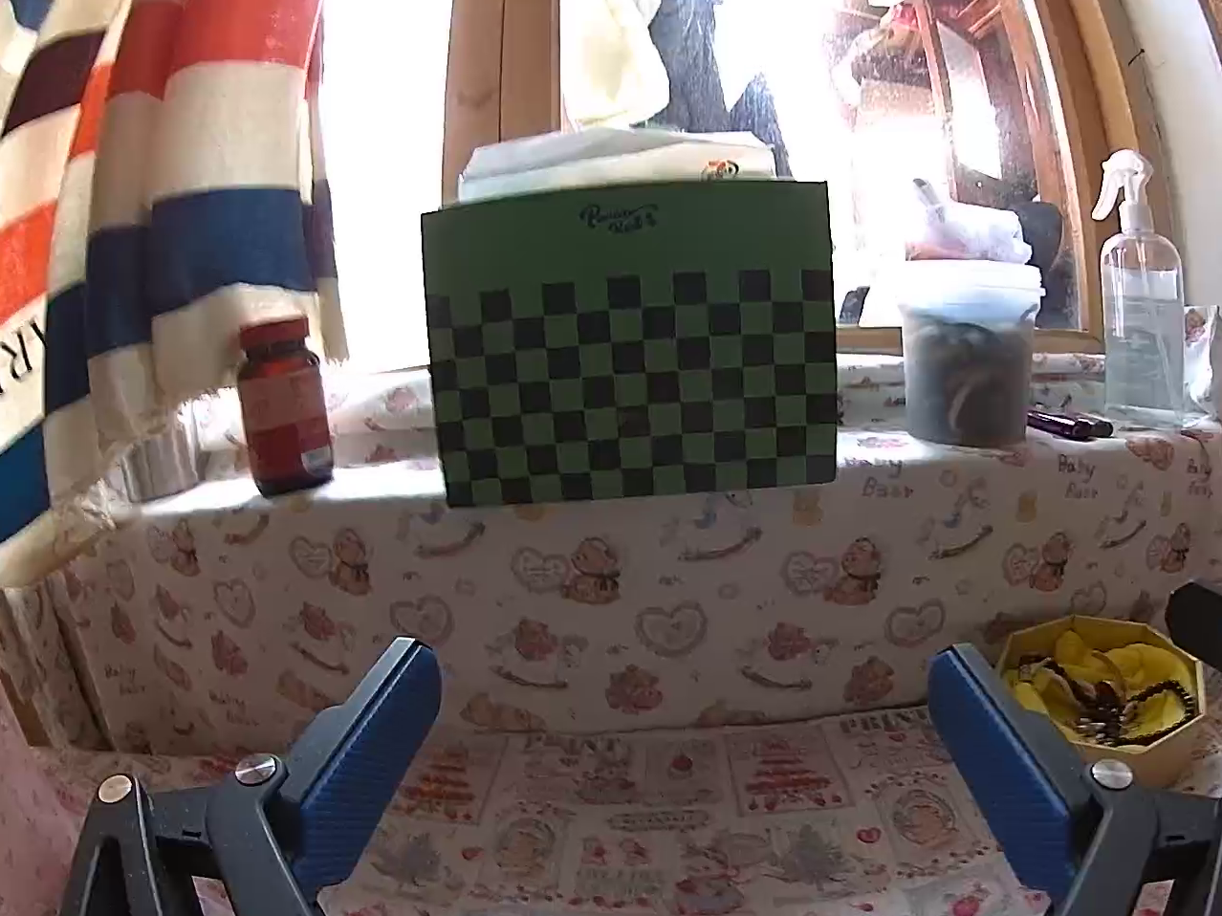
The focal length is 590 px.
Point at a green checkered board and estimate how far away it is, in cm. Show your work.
Location: (653, 379)
Opposite edges: (625, 231), (642, 495)
Size in the image = √((642 − 625)² + (495 − 231)²) = 265 px
Real size ≈ 11.1 cm
Distance = focal length × real size ÷ size in the image = 590 × 11.1 ÷ 265 = 24.7 cm
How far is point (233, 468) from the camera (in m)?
0.36
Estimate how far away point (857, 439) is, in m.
0.33
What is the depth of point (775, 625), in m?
0.30
